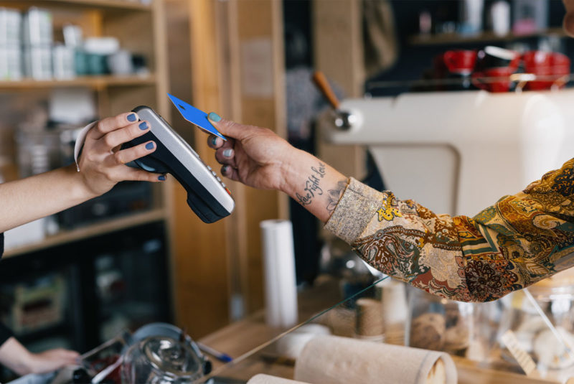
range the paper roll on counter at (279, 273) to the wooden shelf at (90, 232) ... 142 cm
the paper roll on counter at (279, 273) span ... 26 cm
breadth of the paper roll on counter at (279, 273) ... 7 cm
